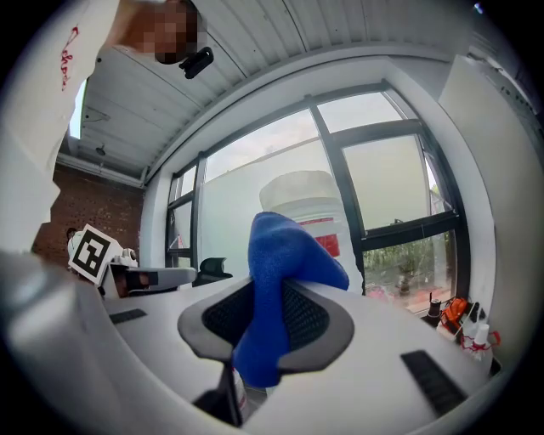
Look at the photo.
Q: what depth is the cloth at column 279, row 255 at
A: 0.099m from the camera.
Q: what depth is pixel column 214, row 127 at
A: 1.368m from the camera.
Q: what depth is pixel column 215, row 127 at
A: 1.358m from the camera.
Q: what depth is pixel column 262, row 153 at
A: 1.292m from the camera.
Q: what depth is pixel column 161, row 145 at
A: 1.704m from the camera.
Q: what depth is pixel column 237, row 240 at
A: 1.253m from the camera.
